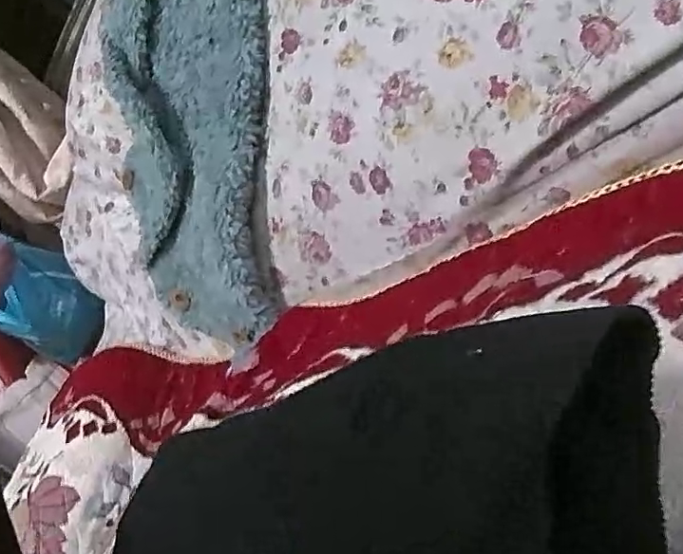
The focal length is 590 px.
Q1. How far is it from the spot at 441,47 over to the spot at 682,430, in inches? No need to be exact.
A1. 12 inches

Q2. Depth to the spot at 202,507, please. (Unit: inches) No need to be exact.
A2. 7 inches

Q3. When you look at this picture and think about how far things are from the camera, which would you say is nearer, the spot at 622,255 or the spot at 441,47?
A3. the spot at 622,255

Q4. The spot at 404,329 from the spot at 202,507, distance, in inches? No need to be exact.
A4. 7 inches

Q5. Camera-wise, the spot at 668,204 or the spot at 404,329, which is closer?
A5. the spot at 668,204

